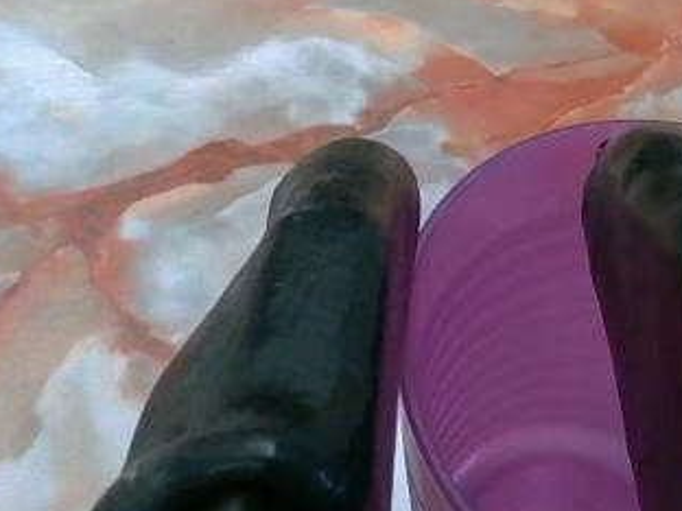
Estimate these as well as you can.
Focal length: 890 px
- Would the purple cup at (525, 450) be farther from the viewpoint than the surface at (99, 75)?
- No
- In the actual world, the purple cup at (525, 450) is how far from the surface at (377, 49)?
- roughly 141mm
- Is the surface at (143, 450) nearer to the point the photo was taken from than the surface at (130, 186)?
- Yes
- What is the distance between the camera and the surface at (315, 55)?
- It's roughly 268mm from the lens.
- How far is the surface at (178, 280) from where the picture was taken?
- 215mm from the camera.
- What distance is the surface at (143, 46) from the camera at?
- The depth is 268mm.
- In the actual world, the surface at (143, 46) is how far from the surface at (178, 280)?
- Straight line: 88mm.
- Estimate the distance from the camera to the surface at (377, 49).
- It's 271mm away.
